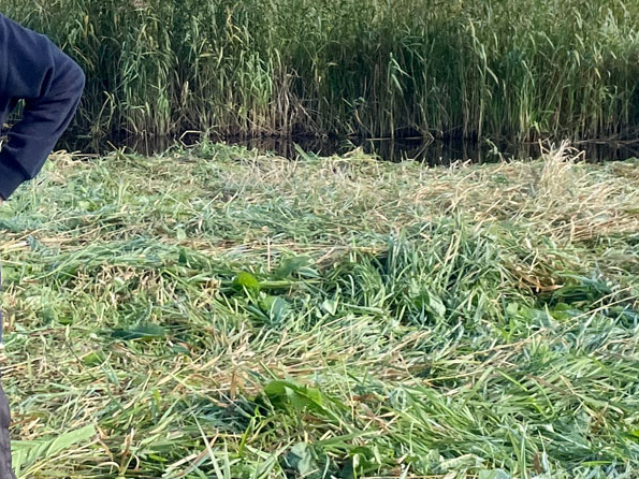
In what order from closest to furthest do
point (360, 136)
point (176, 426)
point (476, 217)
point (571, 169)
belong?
1. point (176, 426)
2. point (476, 217)
3. point (571, 169)
4. point (360, 136)

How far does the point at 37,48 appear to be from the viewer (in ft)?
7.44

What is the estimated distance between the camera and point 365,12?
9.06 m

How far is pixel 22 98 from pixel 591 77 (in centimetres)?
688

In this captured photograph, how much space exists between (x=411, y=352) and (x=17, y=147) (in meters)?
1.86

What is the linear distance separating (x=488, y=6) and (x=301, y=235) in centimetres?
425

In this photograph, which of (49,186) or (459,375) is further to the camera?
(49,186)

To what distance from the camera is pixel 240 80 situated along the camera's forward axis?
8804 mm

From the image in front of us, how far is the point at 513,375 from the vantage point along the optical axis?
369 cm

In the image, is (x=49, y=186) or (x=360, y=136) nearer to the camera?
(x=49, y=186)

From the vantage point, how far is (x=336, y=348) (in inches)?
151

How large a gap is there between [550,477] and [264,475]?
0.74m

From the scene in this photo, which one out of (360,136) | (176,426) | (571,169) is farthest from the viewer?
(360,136)

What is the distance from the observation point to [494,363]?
3792 mm

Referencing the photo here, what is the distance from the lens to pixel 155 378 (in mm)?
3557

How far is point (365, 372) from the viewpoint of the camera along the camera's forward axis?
3.62 meters

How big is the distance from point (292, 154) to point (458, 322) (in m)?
4.36

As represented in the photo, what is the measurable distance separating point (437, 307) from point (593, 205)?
158 cm

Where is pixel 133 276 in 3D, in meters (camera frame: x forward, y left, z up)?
(4.52, 0.68, -0.13)

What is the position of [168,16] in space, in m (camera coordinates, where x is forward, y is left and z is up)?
(8.87, 1.09, 1.60)

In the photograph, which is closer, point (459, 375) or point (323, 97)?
point (459, 375)

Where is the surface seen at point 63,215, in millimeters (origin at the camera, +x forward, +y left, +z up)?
(5533, 1149, 109)

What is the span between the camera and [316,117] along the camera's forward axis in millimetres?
9069
